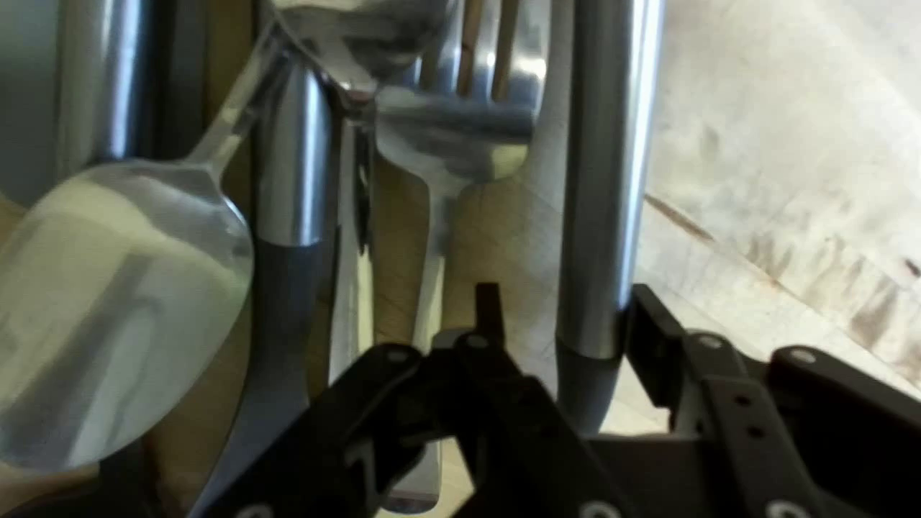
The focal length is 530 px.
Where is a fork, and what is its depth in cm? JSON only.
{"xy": [460, 136], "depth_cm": 13.6}
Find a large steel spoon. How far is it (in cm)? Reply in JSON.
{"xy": [123, 302], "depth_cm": 11.1}
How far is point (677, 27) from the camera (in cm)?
14.7
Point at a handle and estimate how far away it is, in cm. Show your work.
Position in the image: (604, 188)
Opposite edges: (564, 215), (640, 219)
Size in the image = √((640 - 564)² + (219 - 215)²) = 76 px
Physical size ≈ 2.0 cm
Depth = focal length · physical size / size in the image = 530 · 2.0 / 76 = 13.9 cm
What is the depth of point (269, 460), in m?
0.09
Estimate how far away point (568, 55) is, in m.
0.15
